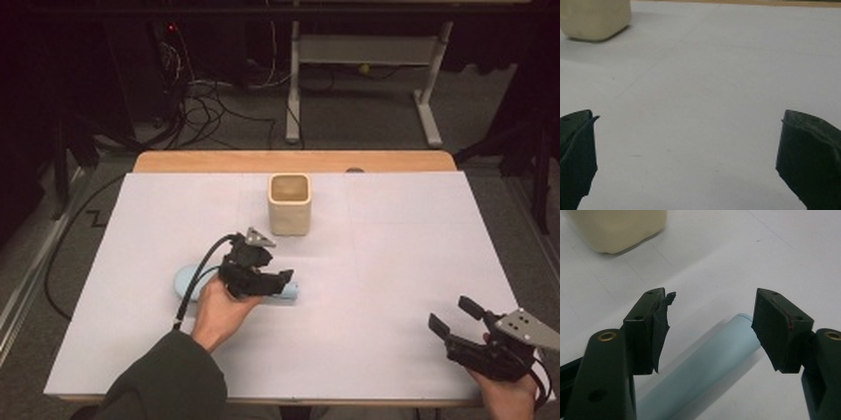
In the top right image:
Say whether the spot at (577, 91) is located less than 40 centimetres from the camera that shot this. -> yep
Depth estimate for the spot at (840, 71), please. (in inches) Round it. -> That's 11 inches.
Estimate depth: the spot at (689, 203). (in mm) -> Estimated at 157 millimetres.
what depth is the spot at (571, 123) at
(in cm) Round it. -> Its depth is about 8 centimetres.
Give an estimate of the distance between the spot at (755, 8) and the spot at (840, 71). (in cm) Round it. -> I get 20 centimetres.
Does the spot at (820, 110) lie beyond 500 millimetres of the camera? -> nope
